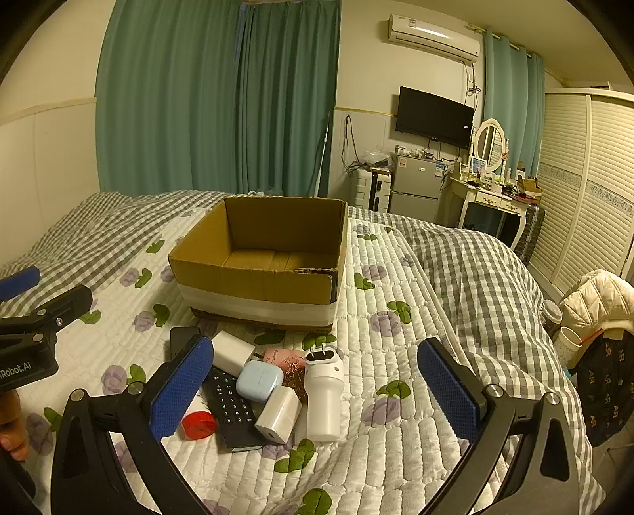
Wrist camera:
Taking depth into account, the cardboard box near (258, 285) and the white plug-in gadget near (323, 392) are 5.2 in apart.
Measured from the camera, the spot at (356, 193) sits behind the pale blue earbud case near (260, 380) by 60.1 in.
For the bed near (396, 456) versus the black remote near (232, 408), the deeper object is the black remote.
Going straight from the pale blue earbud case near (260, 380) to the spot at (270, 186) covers 88.3 in.
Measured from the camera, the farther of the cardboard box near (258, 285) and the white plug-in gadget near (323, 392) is the cardboard box.
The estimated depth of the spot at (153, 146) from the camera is 41.5 in.
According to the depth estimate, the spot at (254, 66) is 66.4 in from the camera.
